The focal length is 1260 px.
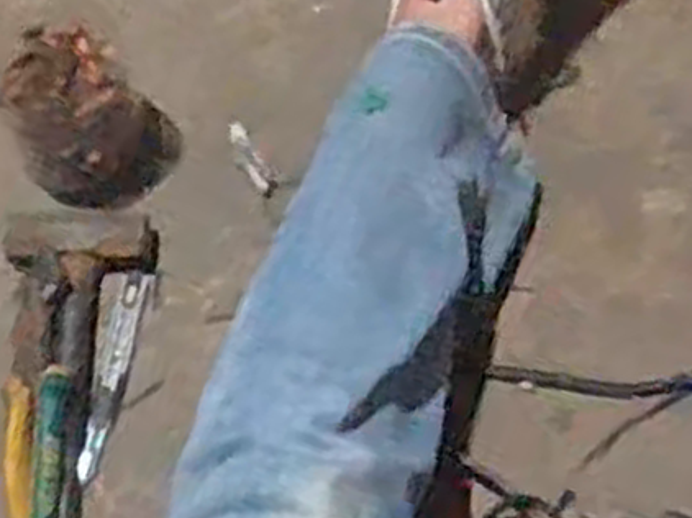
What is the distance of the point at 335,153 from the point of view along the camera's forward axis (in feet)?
2.475

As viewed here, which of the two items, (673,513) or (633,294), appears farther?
(633,294)

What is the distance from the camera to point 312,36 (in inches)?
38.12

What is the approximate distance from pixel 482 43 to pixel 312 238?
7.51 inches

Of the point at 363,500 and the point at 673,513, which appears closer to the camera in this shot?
the point at 363,500

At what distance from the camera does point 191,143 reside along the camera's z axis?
3.013 ft

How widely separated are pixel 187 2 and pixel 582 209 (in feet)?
1.097

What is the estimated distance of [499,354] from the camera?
2.823 feet

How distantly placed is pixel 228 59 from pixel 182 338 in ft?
0.728

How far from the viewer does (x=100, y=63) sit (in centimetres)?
85.0

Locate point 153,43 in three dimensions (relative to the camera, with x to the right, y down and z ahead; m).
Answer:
(-0.144, -0.160, 0.946)

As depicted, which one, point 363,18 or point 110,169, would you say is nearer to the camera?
point 110,169

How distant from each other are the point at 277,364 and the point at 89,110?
265 mm

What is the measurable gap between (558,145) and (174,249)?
28.1cm

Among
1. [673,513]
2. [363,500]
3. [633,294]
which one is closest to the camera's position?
[363,500]

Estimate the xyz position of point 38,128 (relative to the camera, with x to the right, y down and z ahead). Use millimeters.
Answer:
(-205, -87, 839)

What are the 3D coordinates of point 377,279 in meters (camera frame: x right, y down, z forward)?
(0.018, 0.012, 0.722)

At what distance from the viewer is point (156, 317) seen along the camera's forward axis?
87.0 centimetres

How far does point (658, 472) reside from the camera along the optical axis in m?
0.830

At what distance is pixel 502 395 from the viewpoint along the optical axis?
856 mm

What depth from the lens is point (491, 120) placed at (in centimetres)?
85.1

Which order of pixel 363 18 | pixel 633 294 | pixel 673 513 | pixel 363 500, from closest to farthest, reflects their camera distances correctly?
pixel 363 500
pixel 673 513
pixel 633 294
pixel 363 18

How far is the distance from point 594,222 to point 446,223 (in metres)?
0.178
